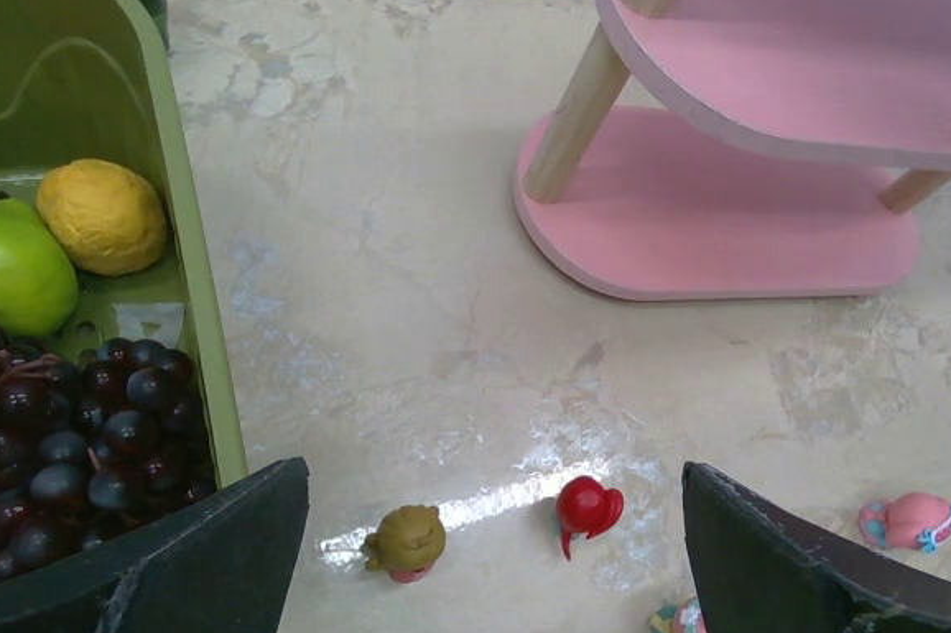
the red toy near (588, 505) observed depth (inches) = 14.7
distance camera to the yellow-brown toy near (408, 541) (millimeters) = 331
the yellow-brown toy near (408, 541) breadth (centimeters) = 4.3
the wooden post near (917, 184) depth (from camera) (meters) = 0.571
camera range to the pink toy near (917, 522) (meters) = 0.439
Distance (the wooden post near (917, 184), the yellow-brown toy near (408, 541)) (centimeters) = 54.1
